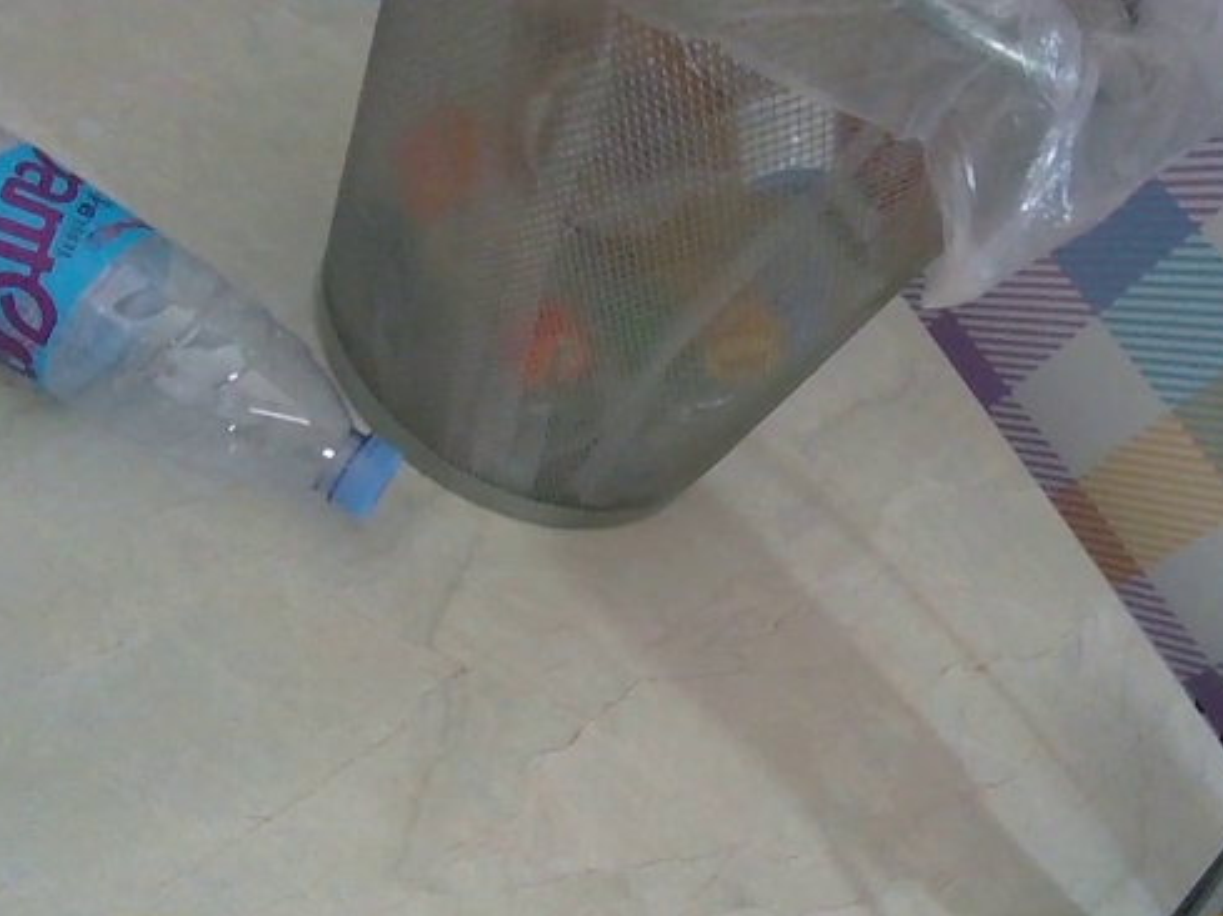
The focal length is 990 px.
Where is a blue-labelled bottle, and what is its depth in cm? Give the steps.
Pixel: (73, 274)
Edges: (76, 401), (172, 243)
Size in pixels = sqrt((172 - 76)**2 + (401 - 243)**2) = 185 px
Actual size ~ 6.5 cm
Depth = focal length * actual size / size in pixels = 990 * 6.5 / 185 = 34.8 cm
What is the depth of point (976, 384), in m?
0.808
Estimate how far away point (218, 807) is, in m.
0.328
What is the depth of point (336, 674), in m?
0.372
